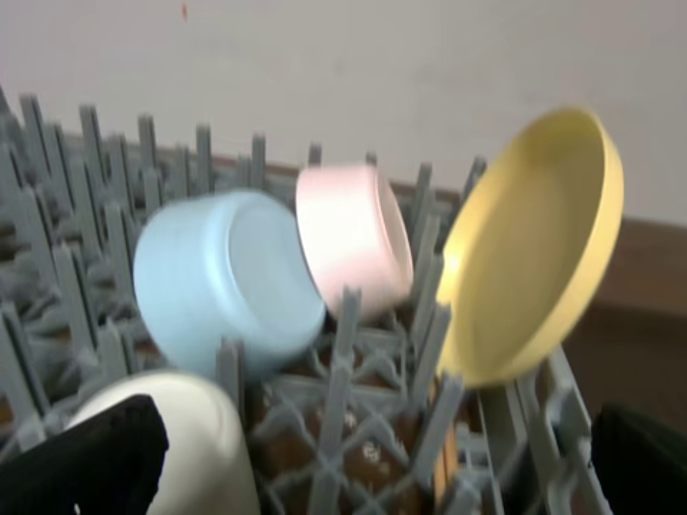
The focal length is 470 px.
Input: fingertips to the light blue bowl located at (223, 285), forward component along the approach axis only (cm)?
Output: 13
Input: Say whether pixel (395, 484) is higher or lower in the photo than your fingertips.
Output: lower
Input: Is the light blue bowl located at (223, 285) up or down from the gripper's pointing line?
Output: down
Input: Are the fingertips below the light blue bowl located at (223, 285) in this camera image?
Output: yes
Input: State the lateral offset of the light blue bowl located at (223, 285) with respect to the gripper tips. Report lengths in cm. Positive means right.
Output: -7
